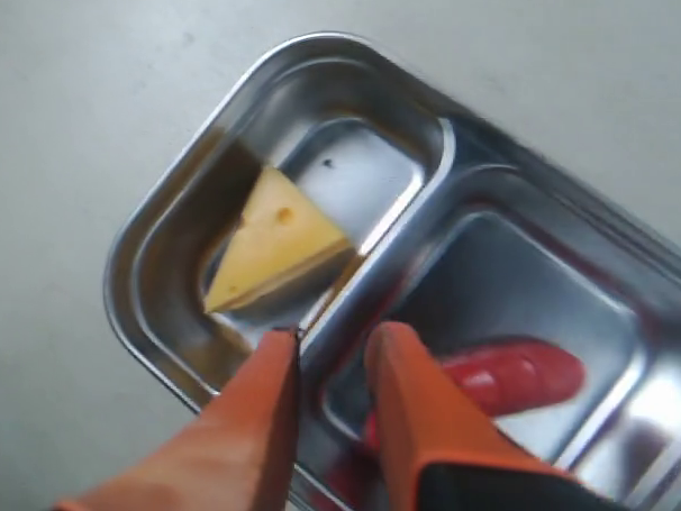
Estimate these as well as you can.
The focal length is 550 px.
the red sausage offset above or below gripper aim (wrist camera) (m; use signs: + is down) = +0.068
jaw tip to the yellow cheese distance (m) = 0.128
gripper advance to level with the red sausage (m) = 0.089
lateral correction for the red sausage = right
